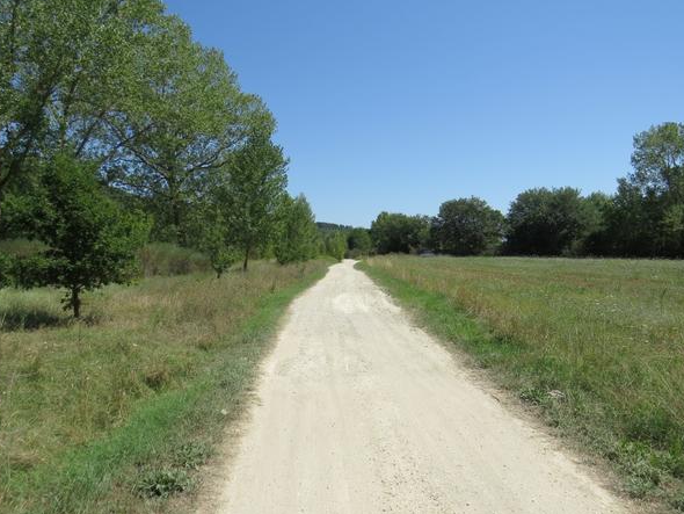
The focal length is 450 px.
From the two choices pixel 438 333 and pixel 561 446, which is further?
pixel 438 333

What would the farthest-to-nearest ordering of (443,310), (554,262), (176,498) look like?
(554,262), (443,310), (176,498)

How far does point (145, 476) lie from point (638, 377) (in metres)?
6.47

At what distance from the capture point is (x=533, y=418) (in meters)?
5.90

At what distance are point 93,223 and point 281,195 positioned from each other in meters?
18.3

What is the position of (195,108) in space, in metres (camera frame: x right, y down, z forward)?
(-9.00, -9.08, 27.48)

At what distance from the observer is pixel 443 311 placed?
14668 mm

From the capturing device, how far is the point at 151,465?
4.36m

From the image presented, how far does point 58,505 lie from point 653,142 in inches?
3310

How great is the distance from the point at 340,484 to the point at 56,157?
1062cm

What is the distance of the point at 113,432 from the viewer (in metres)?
5.29

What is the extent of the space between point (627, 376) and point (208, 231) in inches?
785

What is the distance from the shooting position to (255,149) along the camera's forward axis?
26.8 m

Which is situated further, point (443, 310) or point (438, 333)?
point (443, 310)

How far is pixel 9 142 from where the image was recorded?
1966 cm

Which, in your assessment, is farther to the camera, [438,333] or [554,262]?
[554,262]

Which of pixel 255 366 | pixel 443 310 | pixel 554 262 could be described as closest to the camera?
pixel 255 366

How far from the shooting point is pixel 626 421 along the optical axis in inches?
213

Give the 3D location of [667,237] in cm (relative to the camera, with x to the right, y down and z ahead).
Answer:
(4481, -270, 6281)

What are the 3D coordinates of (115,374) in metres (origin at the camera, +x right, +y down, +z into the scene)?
(-3.43, 1.77, 6.73)

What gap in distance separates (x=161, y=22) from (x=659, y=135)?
237 ft

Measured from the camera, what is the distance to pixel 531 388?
6854 mm

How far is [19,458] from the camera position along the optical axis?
4251 mm
